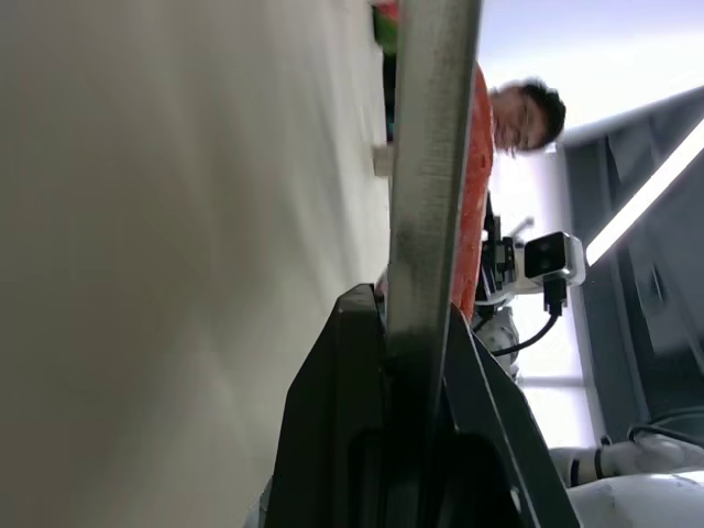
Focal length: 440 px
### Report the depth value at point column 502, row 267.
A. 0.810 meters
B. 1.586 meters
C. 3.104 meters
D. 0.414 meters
D

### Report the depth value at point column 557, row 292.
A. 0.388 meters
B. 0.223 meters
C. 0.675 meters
A

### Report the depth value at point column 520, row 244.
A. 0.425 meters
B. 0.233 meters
A

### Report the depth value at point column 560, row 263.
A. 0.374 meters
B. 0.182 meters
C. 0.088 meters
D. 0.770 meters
A

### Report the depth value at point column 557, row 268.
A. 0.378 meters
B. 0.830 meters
A

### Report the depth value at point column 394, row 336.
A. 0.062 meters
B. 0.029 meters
A

